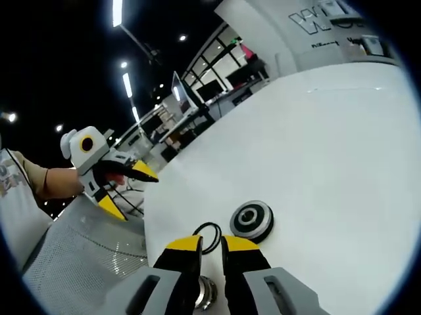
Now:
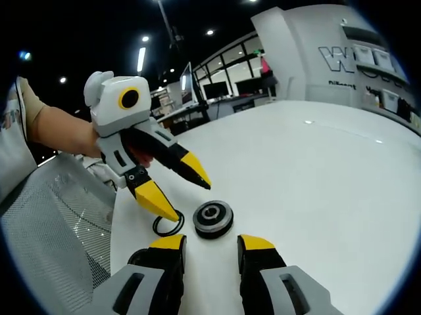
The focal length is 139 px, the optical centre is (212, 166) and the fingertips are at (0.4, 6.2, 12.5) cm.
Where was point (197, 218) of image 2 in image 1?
[235, 226]
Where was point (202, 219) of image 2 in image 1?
[240, 226]
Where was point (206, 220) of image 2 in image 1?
[245, 226]
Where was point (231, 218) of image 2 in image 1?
[271, 218]
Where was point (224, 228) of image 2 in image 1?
[266, 230]
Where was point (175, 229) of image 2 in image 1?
[214, 243]
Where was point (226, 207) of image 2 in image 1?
[263, 205]
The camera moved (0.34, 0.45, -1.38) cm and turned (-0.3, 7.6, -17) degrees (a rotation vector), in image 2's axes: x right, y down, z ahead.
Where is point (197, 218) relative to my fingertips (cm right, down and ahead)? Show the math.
Same point in image 1: (235, 226)
Lens distortion: small
Corrected for the turn = (235, 226) rotated by (0.3, -7.6, 17) degrees = (198, 226)
Parallax in y = 226 - 218 = 8 px, too small to triangulate
Estimated depth ≈ 13.8 cm
Right of the camera ≈ -1.5 cm
Down from the camera ≈ 5.5 cm
Offset = (right, down, depth) - fingertips = (-1.5, 5.5, 13.8) - (0.4, 6.2, 12.5) = (-1.9, -0.7, 1.3) cm
Would closing now pinch that exact spot? maybe
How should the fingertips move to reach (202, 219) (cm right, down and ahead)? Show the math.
Same point in image 1: (240, 226)
Lens distortion: small
Corrected for the turn = (240, 226) rotated by (0.3, -7.6, 17) degrees = (203, 227)
Parallax in y = 227 - 219 = 8 px, too small to triangulate
Estimated depth ≈ 13.6 cm
Right of the camera ≈ -1.0 cm
Down from the camera ≈ 5.5 cm
Offset = (right, down, depth) - fingertips = (-1.0, 5.5, 13.6) - (0.4, 6.2, 12.5) = (-1.4, -0.7, 1.1) cm
Would closing now pinch that exact spot? maybe
